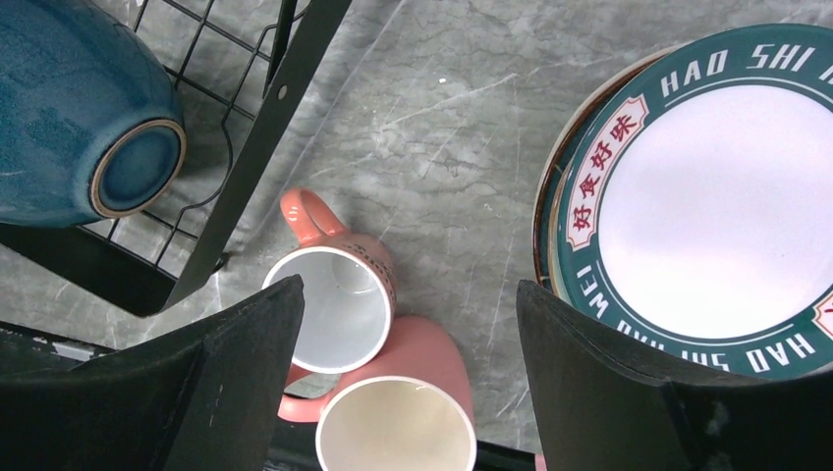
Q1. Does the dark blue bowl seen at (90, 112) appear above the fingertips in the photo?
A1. yes

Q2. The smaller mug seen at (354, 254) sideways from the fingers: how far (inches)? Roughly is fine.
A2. left: 1

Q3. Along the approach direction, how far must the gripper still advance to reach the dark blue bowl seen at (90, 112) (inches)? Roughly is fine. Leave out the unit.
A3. 3

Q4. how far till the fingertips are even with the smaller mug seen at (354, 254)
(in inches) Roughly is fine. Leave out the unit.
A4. 2

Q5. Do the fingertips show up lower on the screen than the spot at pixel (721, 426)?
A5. no

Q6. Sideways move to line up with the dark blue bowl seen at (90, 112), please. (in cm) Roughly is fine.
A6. left: 14

